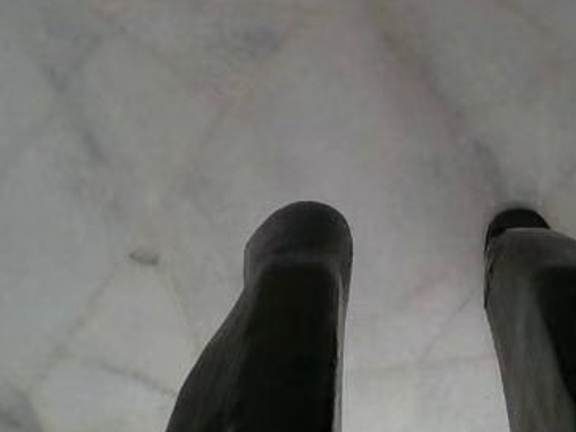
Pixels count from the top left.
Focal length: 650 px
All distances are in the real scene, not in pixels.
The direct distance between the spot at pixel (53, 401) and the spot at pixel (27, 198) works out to 9 inches.
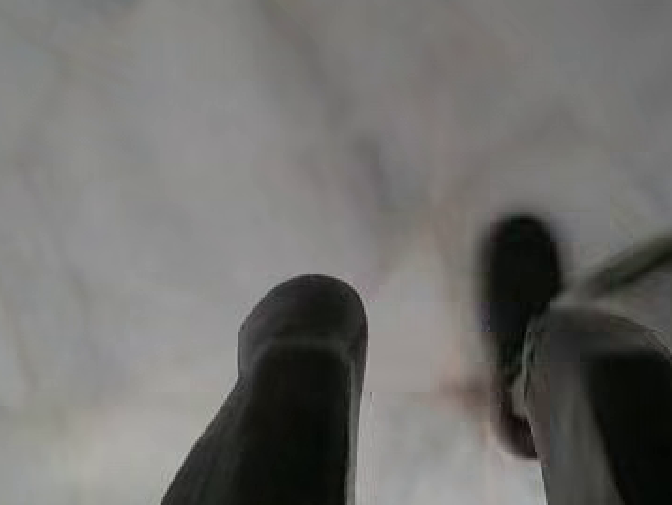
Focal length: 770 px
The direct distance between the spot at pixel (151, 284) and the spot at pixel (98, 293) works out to 2 inches.
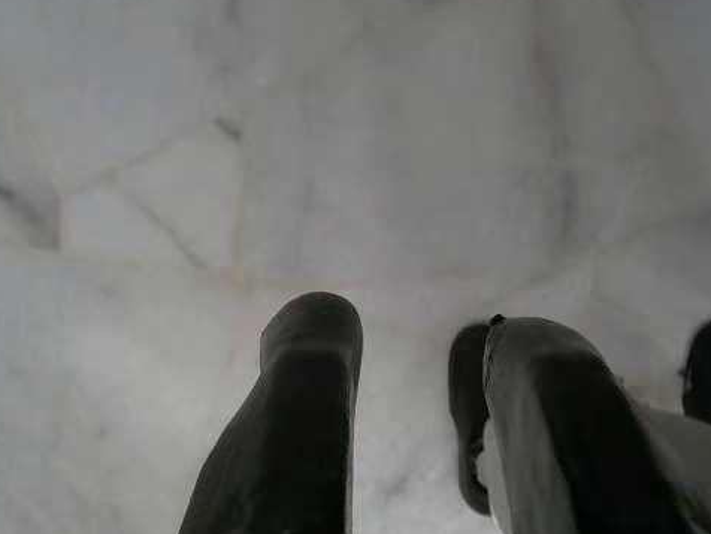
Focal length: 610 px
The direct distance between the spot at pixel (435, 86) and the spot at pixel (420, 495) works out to 18 inches.
